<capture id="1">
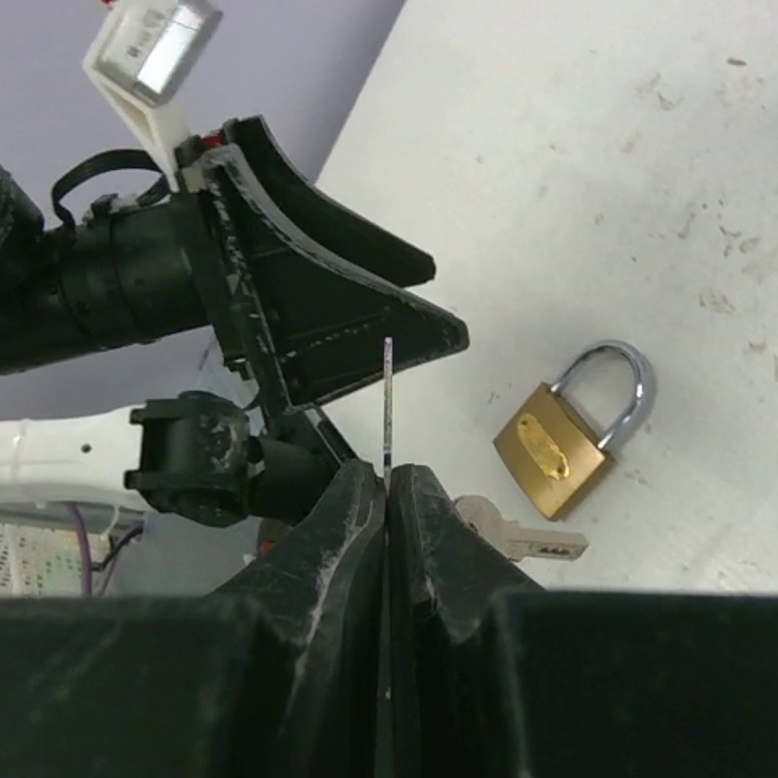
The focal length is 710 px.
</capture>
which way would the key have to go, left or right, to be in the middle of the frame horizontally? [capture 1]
left

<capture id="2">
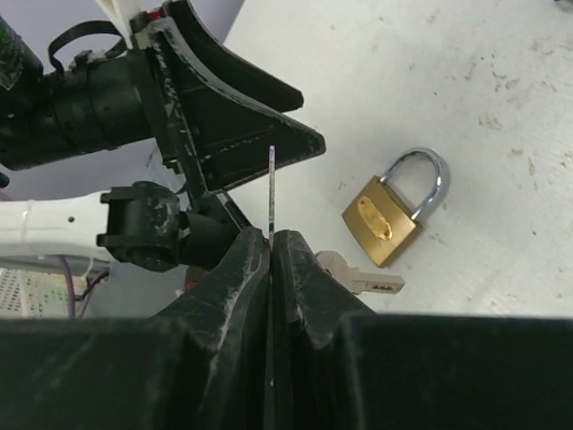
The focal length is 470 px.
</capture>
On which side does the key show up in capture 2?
right

